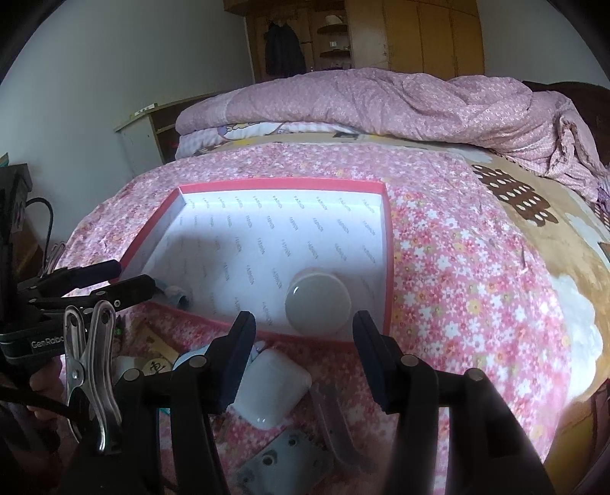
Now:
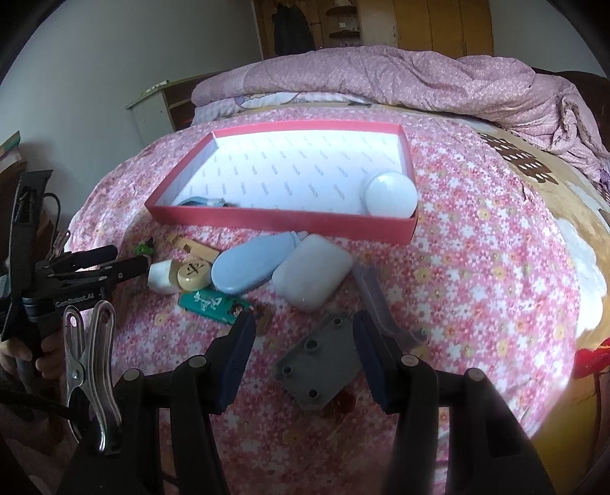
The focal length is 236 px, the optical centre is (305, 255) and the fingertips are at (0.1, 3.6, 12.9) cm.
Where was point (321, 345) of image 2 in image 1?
[277, 461]
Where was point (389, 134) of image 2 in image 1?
[370, 193]
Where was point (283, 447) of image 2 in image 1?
out of view
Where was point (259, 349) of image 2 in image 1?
[222, 453]
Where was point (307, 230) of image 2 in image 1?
[265, 340]
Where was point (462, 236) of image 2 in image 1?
[444, 337]
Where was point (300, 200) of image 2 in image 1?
[261, 291]
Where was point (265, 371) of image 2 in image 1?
[229, 471]
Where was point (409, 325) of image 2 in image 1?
[367, 444]
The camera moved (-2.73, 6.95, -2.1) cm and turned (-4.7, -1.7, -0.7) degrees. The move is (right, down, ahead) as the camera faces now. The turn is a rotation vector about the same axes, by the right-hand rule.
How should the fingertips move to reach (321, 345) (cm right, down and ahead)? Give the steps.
Same point in image 1: (277, 461)
Lens distortion: too large to triangulate
Depth ≈ 14.1 cm
Right of the camera ≈ 1.0 cm
Down from the camera ≈ 5.7 cm
Offset = (right, down, depth) − fingertips = (1.0, 5.7, 14.1) − (0.1, 3.6, 12.9) = (0.9, 2.1, 1.2) cm
If I closed now, would that point be between the fingertips? no
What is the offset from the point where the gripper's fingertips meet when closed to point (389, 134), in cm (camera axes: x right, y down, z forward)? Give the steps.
Same point in image 1: (370, 193)
Lens distortion: too large to triangulate
Depth ≈ 26.1 cm
Right of the camera ≈ 10.8 cm
Down from the camera ≈ -15.7 cm
Offset = (right, down, depth) − fingertips = (10.8, -15.7, 26.1) − (0.1, 3.6, 12.9) = (10.7, -19.3, 13.2) cm
If I closed now, would that point be between the fingertips? no
